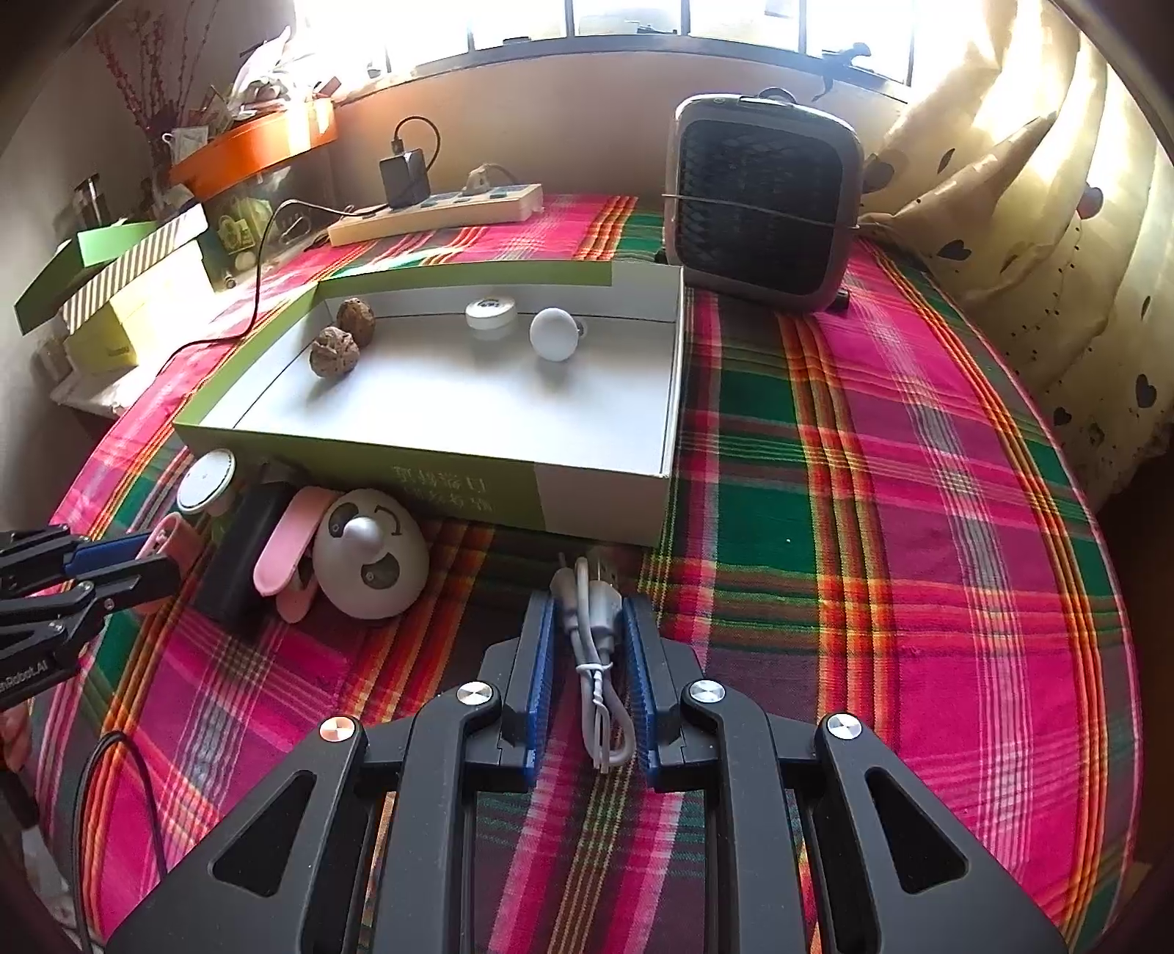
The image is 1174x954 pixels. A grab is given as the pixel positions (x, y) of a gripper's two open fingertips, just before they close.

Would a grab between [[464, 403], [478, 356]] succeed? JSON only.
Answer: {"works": false, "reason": "misses"}

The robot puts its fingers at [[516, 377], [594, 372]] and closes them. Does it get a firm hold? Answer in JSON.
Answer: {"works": false, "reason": "misses"}

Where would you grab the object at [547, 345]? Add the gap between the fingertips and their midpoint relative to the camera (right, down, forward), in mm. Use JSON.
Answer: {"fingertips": [[511, 353], [602, 352]], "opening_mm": 45, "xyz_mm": [-13, -68, 213]}

